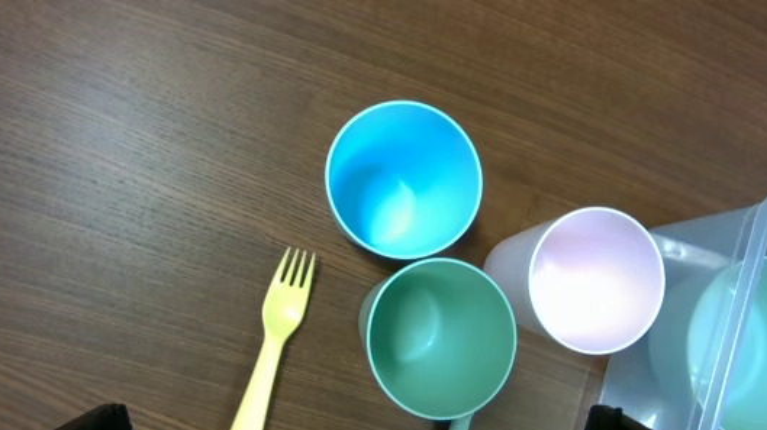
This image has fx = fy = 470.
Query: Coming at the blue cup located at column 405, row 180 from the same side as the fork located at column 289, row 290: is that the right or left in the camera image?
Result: left
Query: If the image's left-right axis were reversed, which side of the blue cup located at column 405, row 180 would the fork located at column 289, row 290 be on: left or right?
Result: right
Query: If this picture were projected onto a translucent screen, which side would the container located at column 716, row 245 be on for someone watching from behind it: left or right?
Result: left
